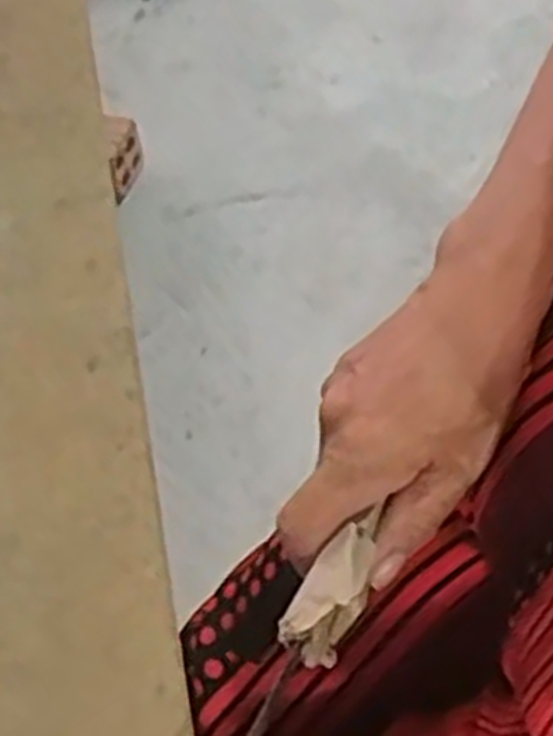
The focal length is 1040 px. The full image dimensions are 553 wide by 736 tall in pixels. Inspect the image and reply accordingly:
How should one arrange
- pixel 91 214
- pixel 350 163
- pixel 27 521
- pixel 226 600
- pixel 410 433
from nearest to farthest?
pixel 410 433 → pixel 27 521 → pixel 91 214 → pixel 226 600 → pixel 350 163

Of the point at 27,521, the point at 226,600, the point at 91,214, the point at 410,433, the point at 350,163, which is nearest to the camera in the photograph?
the point at 410,433

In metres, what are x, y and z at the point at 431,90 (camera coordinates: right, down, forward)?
(0.207, -0.371, 1.349)

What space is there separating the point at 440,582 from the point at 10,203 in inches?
10.47

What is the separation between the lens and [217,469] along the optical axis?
1.093 m

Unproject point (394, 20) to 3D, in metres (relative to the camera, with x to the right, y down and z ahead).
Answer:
(0.169, -0.502, 1.451)

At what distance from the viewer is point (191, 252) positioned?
1.214 metres

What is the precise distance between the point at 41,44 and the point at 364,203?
2.424 ft

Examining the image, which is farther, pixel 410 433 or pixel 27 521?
pixel 27 521

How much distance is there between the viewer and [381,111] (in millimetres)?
1346

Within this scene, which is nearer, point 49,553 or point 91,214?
point 49,553

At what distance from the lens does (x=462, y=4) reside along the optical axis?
1.439 m

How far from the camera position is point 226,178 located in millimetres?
1284

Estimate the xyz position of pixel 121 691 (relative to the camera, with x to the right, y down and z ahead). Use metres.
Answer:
(-0.054, 0.112, 0.374)

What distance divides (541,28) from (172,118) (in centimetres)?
53.8

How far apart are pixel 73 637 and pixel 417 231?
3.033 ft

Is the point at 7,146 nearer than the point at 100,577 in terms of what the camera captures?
No

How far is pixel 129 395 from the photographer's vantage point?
1.437ft

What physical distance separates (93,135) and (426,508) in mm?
271

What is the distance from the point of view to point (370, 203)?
4.149 ft

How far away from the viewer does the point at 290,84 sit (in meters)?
1.382

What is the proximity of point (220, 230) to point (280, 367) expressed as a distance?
20.4 cm

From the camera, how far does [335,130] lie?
1.340 metres
